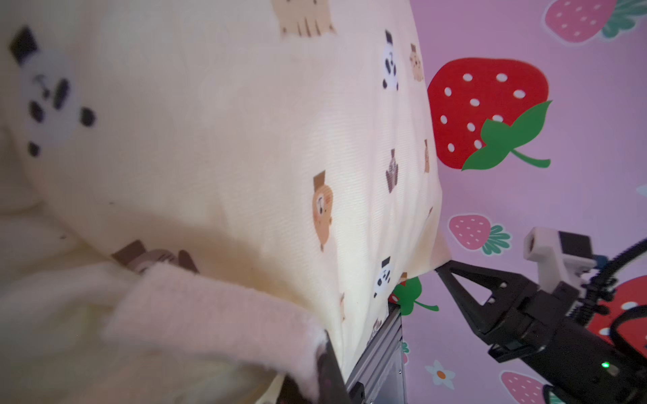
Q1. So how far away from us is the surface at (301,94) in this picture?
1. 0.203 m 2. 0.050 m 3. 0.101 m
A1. 3

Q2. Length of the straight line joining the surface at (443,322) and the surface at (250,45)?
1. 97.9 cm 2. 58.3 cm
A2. 2

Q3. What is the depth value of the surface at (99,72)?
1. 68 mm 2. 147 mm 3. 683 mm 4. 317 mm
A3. 1

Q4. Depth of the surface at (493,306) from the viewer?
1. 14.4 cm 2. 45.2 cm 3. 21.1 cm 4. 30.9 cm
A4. 3

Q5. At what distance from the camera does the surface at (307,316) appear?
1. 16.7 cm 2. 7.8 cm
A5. 2

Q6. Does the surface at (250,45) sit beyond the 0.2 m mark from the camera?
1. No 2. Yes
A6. 1

